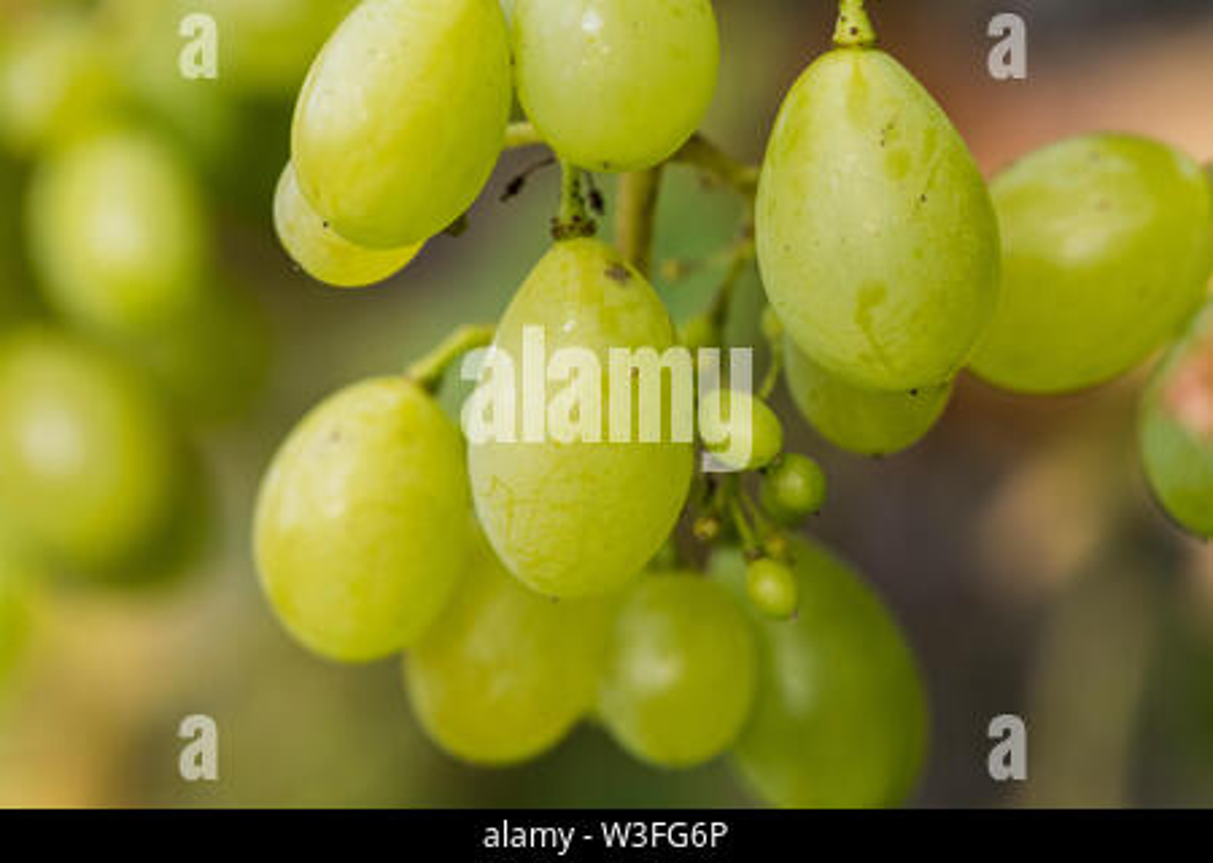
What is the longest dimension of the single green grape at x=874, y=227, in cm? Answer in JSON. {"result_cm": 2.4}
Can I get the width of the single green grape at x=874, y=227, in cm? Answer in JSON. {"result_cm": 1.6}
